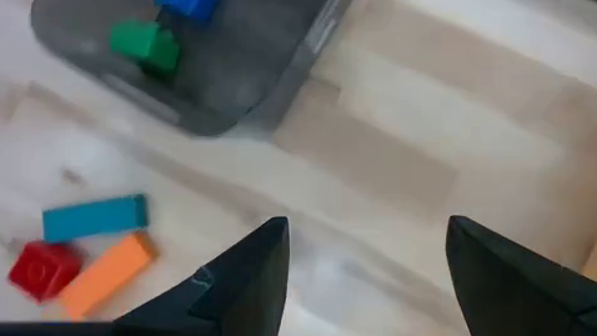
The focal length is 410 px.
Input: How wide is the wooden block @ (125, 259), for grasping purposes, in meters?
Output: 0.026 m
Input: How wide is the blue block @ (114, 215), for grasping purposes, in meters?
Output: 0.021 m
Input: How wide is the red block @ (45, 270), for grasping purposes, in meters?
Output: 0.037 m
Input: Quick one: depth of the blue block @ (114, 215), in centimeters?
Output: 28.3 cm
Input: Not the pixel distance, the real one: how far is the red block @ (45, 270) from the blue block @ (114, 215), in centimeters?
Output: 5.9 cm
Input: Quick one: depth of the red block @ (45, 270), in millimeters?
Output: 278 mm
